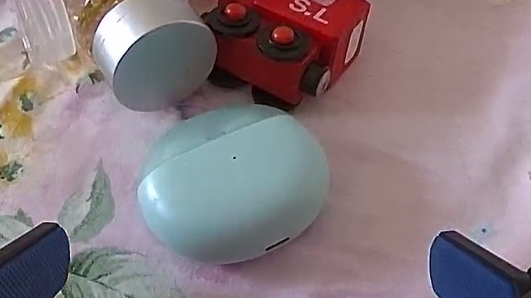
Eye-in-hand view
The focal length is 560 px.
Query: If I want a cropped picture showing the silver cap near column 155, row 50 without the red toy train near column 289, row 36, should I cut from the right or left side?
Result: right
Query: If a person has spotted the silver cap near column 155, row 50, is looking rightward in the picture the right advice for finding the red toy train?
Result: yes
